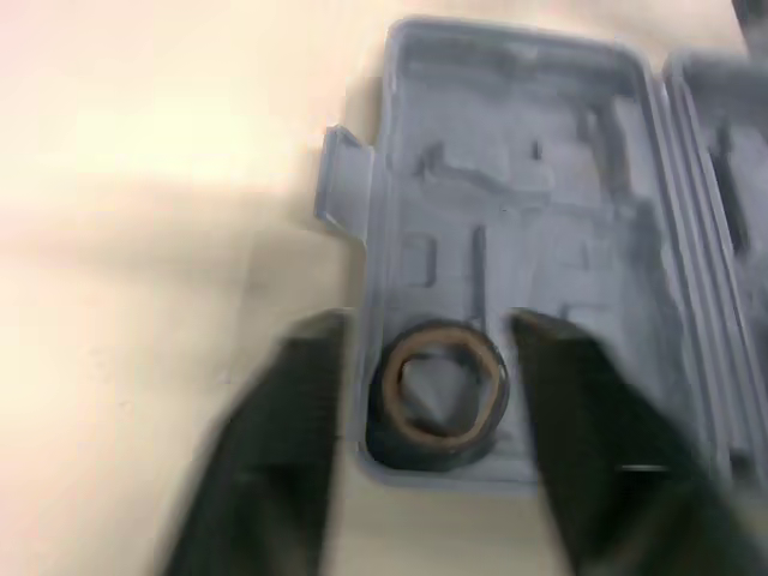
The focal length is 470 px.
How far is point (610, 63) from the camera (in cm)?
21.6
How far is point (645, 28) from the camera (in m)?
0.249
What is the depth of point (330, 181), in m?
0.163
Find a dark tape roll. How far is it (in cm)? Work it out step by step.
Location: (401, 444)
Endpoints: (432, 470), (446, 321)
Span in the image = sqrt((446 - 432)**2 + (470 - 321)**2) = 150 px
Actual span ~ 5.0 cm
Distance from the camera = focal length * actual span / span in the image = 470 * 5.0 / 150 = 15.7 cm
